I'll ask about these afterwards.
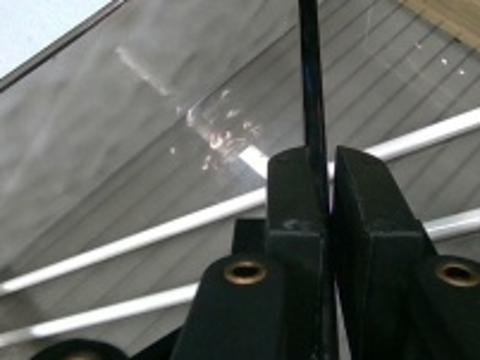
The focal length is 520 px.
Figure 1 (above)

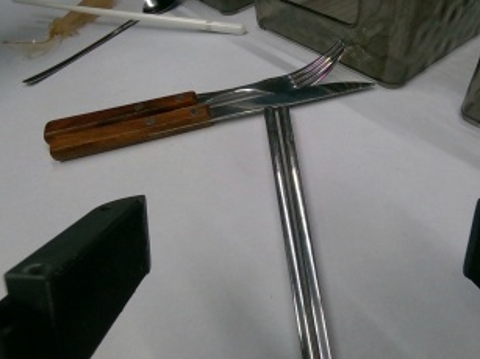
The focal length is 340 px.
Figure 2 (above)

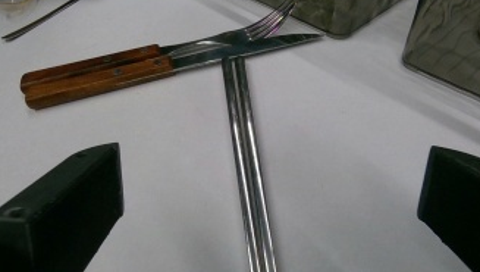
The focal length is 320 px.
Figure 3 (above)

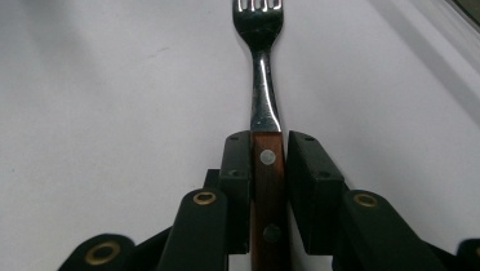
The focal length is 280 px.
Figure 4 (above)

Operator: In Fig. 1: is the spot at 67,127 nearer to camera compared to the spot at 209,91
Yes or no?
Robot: Yes.
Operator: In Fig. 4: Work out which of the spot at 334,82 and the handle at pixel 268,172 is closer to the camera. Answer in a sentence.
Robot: Out of the spot at 334,82 and the handle at pixel 268,172, closest to the camera is the handle at pixel 268,172.
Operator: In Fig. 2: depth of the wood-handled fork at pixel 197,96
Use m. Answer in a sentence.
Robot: The depth at the wood-handled fork at pixel 197,96 is 0.229 meters.
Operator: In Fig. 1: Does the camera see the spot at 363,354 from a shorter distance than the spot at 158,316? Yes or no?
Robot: Yes.
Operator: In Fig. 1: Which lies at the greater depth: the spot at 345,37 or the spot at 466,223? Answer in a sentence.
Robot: Depth comparison of the spot at 345,37 and the spot at 466,223: the farther is the spot at 345,37.
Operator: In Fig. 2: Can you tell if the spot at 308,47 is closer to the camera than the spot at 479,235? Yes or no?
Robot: No.
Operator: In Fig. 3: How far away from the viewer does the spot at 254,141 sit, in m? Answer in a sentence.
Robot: From where the picture was taken, the spot at 254,141 is about 0.172 meters away.
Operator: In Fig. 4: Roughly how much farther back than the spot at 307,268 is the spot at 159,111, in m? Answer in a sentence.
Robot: The depth offset of the spot at 159,111 relative to the spot at 307,268 is 0.037 meters.
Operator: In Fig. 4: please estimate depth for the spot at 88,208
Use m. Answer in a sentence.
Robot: The spot at 88,208 appears at a camera distance of 0.111 meters.
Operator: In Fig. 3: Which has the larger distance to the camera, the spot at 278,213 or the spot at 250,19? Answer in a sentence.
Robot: Between the spot at 278,213 and the spot at 250,19, the object deeper in the scene is the spot at 250,19.
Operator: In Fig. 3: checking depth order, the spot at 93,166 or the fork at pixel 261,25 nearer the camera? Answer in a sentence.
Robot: Between the spot at 93,166 and the fork at pixel 261,25, the one more in the foreground is the spot at 93,166.
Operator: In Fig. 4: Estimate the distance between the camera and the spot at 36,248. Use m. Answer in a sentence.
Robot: The camera is separated from the spot at 36,248 by 0.107 meters.
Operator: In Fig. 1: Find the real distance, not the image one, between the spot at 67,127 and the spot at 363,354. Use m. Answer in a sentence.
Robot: A string stretched from the spot at 67,127 to the spot at 363,354 would measure 0.137 meters.
